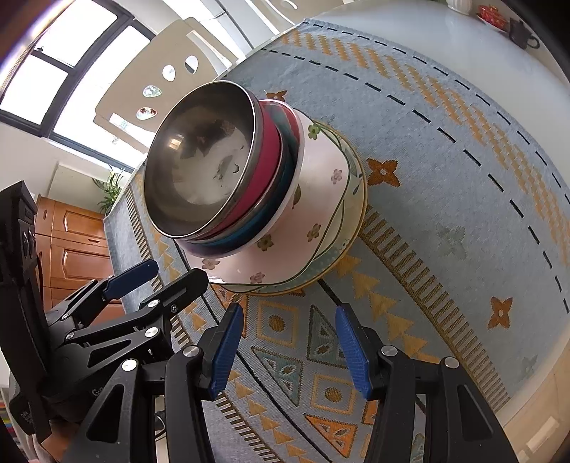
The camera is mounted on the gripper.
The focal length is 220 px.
The depth of the red bowl at column 262, row 167 is 11.6 cm.
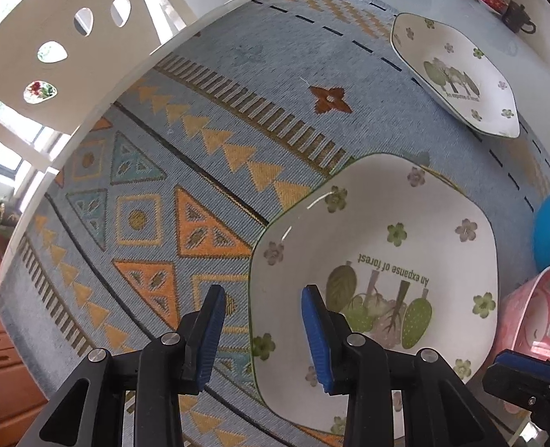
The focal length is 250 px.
The depth of the white floral plate at column 378, row 240 is 18.5 cm.
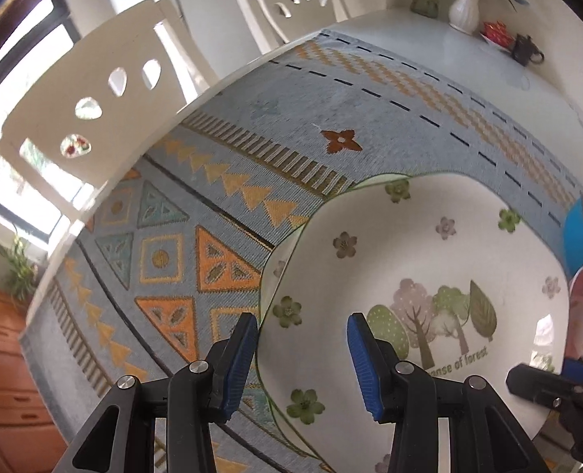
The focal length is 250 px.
The depth of the surface at column 161, row 62 is 31.7 cm.
